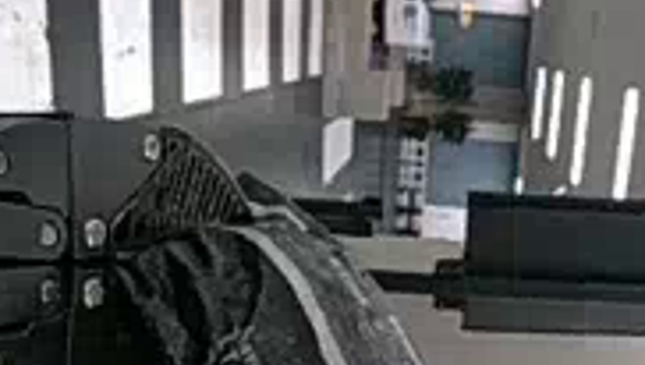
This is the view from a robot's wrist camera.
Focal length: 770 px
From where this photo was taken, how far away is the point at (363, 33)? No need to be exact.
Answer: 664 cm
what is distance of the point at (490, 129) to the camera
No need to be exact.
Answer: 883 cm
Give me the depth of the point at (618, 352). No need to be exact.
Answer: 226 cm
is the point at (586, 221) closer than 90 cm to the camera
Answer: No
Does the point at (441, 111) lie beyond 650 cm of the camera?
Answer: Yes
